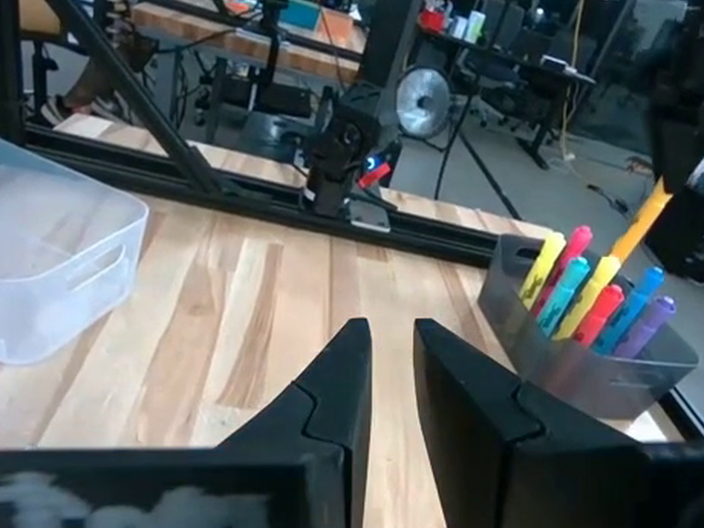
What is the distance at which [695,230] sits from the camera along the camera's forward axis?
2.974 m

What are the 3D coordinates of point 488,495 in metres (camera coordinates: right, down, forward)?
(0.018, 0.031, 0.066)

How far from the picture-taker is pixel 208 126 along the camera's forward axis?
2729mm

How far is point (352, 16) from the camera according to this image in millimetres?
2201

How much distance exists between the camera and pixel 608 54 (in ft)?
14.437

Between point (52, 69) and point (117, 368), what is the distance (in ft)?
7.327

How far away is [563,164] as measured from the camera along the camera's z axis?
4571 mm

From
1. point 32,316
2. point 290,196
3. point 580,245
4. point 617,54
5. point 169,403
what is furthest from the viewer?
point 617,54

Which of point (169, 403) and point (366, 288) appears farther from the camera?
point (366, 288)

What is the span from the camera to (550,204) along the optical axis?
140.87 inches

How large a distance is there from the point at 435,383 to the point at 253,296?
1.323 ft

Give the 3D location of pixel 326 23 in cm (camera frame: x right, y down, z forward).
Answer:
(-9.7, -92.8, 190.9)

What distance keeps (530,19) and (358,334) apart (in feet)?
14.838

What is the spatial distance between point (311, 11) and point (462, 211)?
4.621 ft

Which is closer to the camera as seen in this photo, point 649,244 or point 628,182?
point 649,244

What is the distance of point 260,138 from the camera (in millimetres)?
2733

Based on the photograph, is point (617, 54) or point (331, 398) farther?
point (617, 54)

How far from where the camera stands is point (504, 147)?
179.29 inches

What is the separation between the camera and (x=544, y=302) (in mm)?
505

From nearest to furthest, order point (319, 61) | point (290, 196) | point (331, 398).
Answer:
point (331, 398), point (290, 196), point (319, 61)

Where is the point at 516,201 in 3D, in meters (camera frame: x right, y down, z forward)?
(1.133, -0.433, 3.416)

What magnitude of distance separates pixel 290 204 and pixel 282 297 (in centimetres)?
17.1

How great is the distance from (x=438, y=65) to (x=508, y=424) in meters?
4.139
